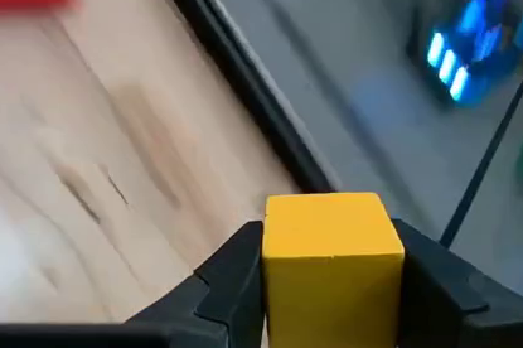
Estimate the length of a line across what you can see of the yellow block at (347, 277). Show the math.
Real span: about 2.7 cm
Opposite edges: (265, 281), (401, 276)
Apparent span = sqrt((401 - 265)^2 + (281 - 276)^2) = 136 px
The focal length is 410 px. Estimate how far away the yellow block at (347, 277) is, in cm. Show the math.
Distance = focal length * real span / apparent span = 410 * 2.7 / 136 = 8.1 cm
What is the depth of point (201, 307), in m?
0.063
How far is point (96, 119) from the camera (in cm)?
25.5
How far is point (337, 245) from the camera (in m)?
0.084
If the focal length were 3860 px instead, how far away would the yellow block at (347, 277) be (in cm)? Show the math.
Distance = focal length * real span / apparent span = 3860 * 2.7 / 136 = 76.6 cm
